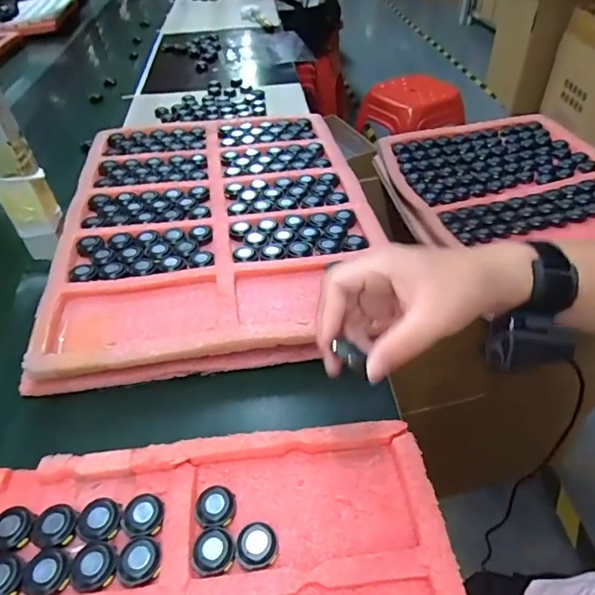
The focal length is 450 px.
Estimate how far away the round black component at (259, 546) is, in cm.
32.1
